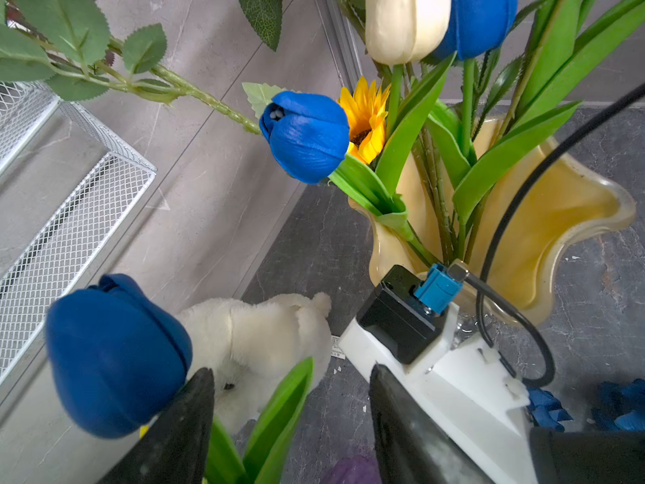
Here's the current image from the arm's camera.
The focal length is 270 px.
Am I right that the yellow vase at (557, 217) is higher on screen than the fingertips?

Yes

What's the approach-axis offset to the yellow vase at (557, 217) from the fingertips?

80 millimeters

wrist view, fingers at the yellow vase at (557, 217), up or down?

Up

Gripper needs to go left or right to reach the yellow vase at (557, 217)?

Right

